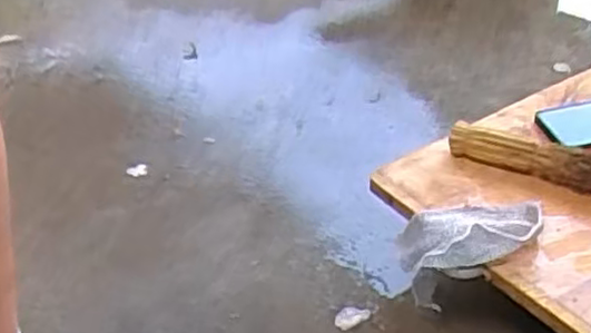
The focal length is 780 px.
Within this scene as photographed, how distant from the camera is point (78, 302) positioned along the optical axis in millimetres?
909

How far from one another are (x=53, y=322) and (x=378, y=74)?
0.655 m

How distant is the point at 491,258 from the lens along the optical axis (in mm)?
732

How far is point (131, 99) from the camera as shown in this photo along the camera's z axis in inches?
49.25

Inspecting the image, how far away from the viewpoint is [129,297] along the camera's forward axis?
2.944ft

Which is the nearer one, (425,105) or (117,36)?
(425,105)

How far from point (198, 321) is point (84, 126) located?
426 millimetres

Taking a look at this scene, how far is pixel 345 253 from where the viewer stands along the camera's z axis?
0.950 metres

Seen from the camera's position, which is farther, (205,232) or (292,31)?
(292,31)

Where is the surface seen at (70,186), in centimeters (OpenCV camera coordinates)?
(-30.1, 2.7, 105.4)

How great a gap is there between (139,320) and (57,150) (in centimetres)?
34.5

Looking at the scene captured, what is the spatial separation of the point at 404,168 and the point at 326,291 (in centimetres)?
16.8

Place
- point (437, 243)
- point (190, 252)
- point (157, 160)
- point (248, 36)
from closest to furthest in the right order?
point (437, 243) → point (190, 252) → point (157, 160) → point (248, 36)

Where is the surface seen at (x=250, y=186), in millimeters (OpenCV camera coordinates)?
(-61, 28, 1070)

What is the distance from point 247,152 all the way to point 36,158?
0.297m

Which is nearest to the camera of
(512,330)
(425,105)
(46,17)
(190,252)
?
(512,330)

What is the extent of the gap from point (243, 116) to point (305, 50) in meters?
0.197

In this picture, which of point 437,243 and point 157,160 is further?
point 157,160

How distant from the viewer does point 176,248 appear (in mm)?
967

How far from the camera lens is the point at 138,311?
0.885 meters

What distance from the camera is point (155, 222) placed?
3.291 ft

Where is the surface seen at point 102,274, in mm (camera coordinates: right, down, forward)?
(-228, 128, 928)

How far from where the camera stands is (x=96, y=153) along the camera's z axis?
1110mm
